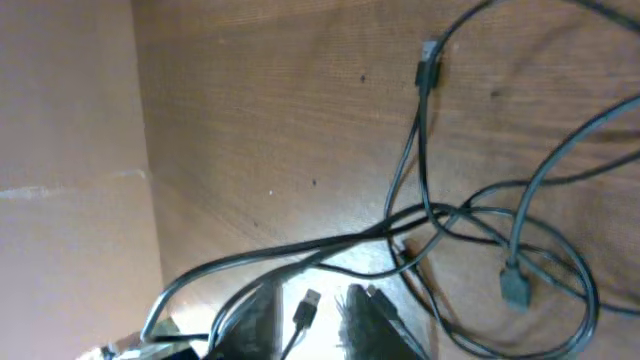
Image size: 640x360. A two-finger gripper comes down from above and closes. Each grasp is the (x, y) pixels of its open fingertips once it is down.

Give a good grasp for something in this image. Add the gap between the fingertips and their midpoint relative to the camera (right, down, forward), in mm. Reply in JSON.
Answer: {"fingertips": [[370, 213], [384, 250]], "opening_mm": 32, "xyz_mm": [49, 43, 266]}

